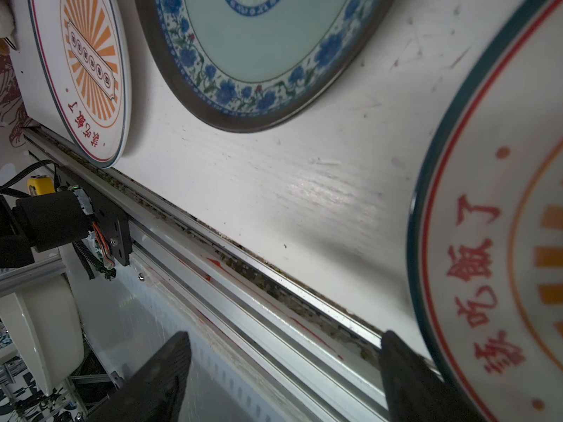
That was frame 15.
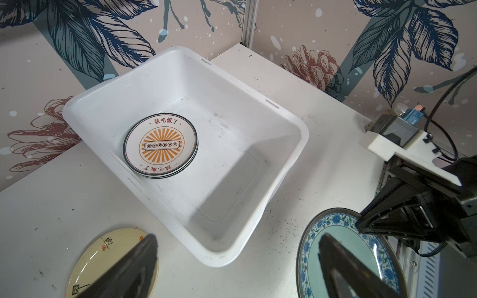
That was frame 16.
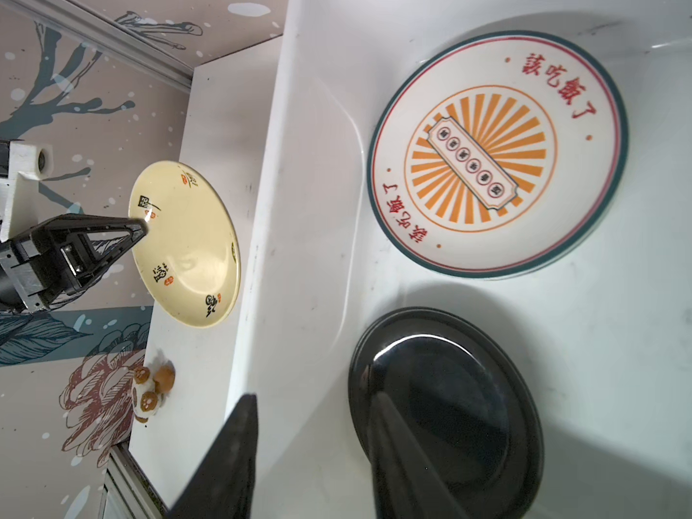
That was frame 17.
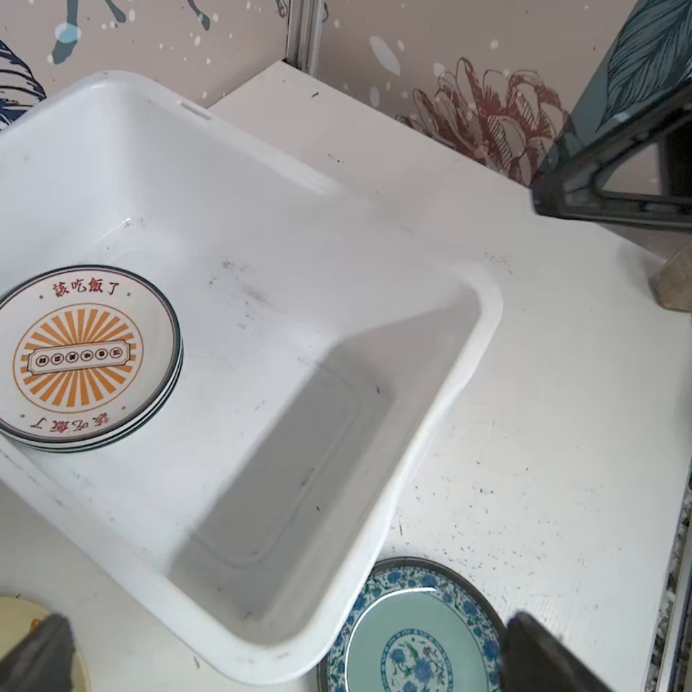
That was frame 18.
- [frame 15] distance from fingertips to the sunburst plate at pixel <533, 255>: 9cm
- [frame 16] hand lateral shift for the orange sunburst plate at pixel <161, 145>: left 19cm
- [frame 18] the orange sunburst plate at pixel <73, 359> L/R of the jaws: left
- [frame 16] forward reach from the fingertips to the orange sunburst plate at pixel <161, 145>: 34cm
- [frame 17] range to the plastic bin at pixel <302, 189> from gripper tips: 18cm
